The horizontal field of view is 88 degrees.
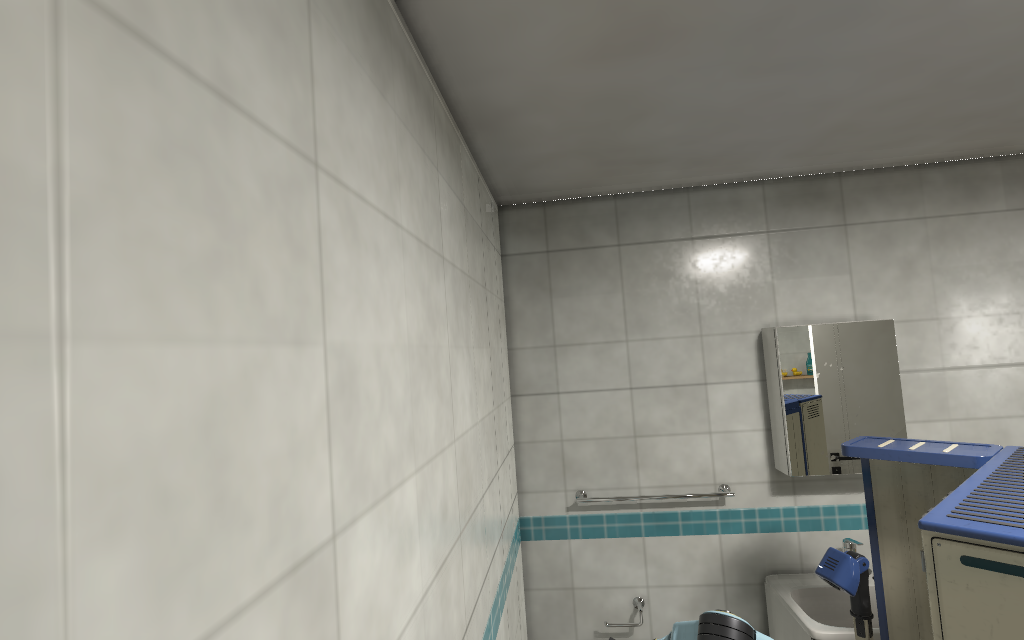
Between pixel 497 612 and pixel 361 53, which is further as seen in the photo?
pixel 497 612

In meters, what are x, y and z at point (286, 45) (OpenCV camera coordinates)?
(-0.230, -0.280, 0.542)

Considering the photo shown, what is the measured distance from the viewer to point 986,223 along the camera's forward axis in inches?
82.06

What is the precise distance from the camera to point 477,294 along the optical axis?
1.60 meters

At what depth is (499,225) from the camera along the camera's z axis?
7.525 ft

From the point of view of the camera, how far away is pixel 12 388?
25.1 cm

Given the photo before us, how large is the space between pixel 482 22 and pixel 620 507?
1.83m

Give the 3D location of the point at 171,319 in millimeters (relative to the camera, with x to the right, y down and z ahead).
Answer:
(-228, 0, 355)

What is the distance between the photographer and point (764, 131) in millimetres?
1674

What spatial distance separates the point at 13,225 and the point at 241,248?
183mm

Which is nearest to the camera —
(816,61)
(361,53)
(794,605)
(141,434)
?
(141,434)

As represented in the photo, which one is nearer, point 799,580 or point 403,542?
point 403,542

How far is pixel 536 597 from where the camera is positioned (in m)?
2.19

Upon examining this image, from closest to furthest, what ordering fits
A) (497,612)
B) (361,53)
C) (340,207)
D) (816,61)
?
(340,207) → (361,53) → (816,61) → (497,612)

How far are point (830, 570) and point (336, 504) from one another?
1.31 meters

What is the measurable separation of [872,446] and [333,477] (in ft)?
4.87

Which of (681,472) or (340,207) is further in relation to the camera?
(681,472)

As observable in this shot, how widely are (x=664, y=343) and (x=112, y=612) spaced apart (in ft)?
6.82

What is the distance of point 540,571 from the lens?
2.19 metres

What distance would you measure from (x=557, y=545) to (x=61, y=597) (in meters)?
2.12

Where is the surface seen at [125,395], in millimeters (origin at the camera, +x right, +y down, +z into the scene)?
(-229, 45, 314)

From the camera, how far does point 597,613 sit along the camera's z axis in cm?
216.0

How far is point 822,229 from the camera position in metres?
2.15
